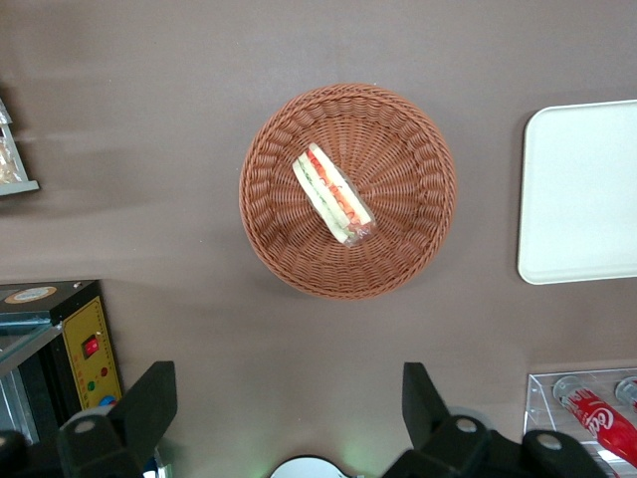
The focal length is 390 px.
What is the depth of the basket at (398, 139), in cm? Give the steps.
Actual span ≈ 29.0 cm
Opposite edges: (239, 191), (455, 191)
Span in pixels = 455 - 239 = 216 px
Depth = focal length · actual span / span in pixels = 390 · 29.0 / 216 = 52.4 cm
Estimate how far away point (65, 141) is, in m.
0.553
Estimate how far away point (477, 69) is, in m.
0.530
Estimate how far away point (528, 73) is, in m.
0.532
